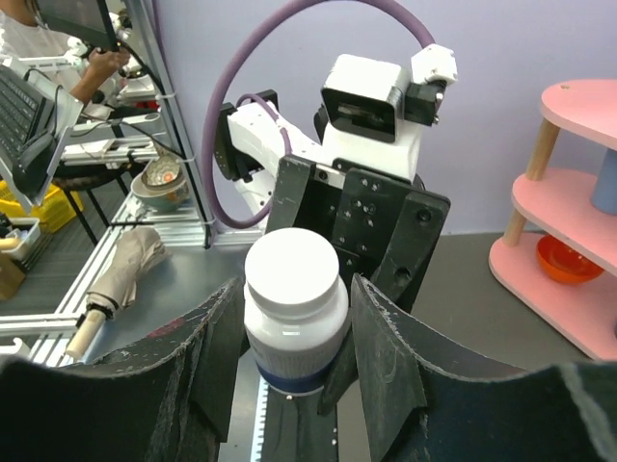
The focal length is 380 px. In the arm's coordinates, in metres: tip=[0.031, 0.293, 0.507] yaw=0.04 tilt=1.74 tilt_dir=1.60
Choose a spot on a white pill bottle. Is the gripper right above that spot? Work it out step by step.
White pill bottle: pixel (296, 298)
Going straight down, the gripper lands at: (299, 285)
Offset right in the picture ≈ -0.001 m
Offset up in the picture ≈ -0.006 m
Picture right, in the arm's axes = (cos(yaw), sin(yaw)) = (cos(0.04), sin(0.04)) = (0.999, 0.040)
Picture up, in the arm's axes = (-sin(yaw), cos(yaw)) = (-0.040, 0.999)
Move = offset right × picture right + offset up × picture up = -0.001 × (0.999, 0.040) + (-0.006) × (-0.040, 0.999) = (-0.001, -0.006) m
Target = tip + move = (0.031, 0.293) + (-0.001, -0.006) = (0.030, 0.287) m
Length of the move = √((-0.001)² + (-0.006)²) = 0.006 m
Lined up (within 0.02 m)? 0.006 < 0.02, so yes
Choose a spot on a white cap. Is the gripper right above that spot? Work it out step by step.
White cap: pixel (292, 264)
Going straight down, the gripper lands at: (299, 285)
Offset right in the picture ≈ -0.003 m
Offset up in the picture ≈ 0.010 m
Picture right, in the arm's axes = (cos(yaw), sin(yaw)) = (cos(0.04), sin(0.04)) = (0.999, 0.040)
Picture up, in the arm's axes = (-sin(yaw), cos(yaw)) = (-0.040, 0.999)
Move = offset right × picture right + offset up × picture up = -0.003 × (0.999, 0.040) + 0.010 × (-0.040, 0.999) = (-0.003, 0.010) m
Target = tip + move = (0.031, 0.293) + (-0.003, 0.010) = (0.028, 0.303) m
Length of the move = √((-0.003)² + 0.010²) = 0.010 m
Lined up (within 0.02 m)? 0.010 < 0.02, so yes
